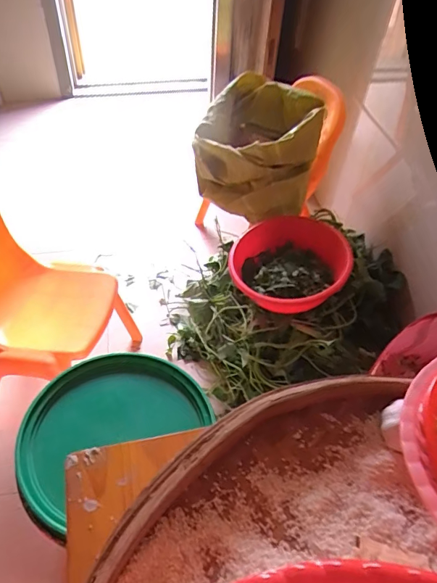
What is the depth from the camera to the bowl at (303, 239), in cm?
115.2
